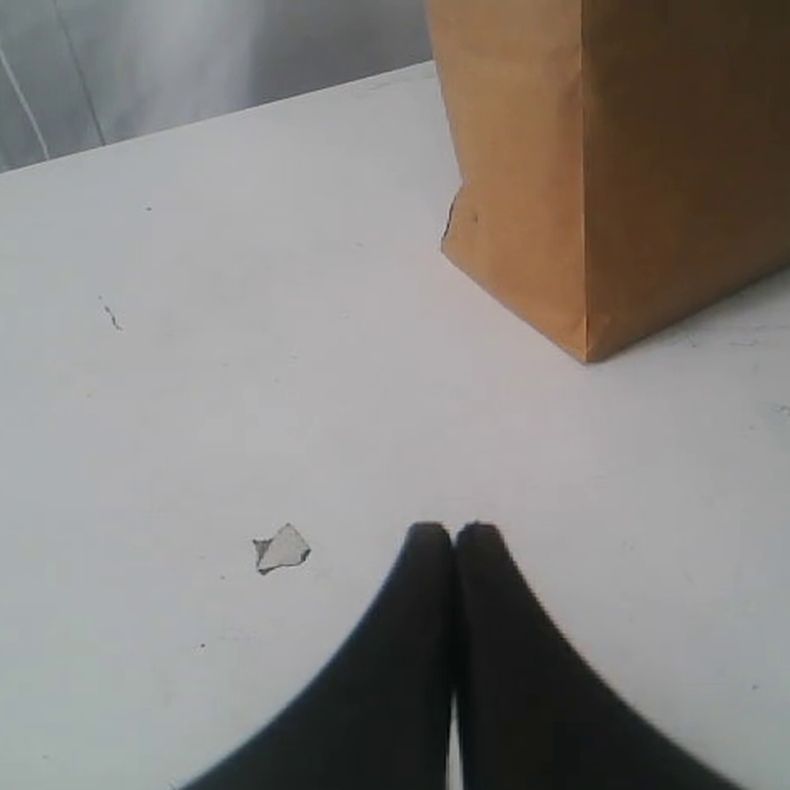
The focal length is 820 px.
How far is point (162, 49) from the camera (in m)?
0.737
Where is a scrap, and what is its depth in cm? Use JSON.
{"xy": [281, 548], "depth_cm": 32.1}
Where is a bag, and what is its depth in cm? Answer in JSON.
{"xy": [663, 151], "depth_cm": 35.2}
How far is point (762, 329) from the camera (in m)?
0.414
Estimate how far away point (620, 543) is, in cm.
31.1
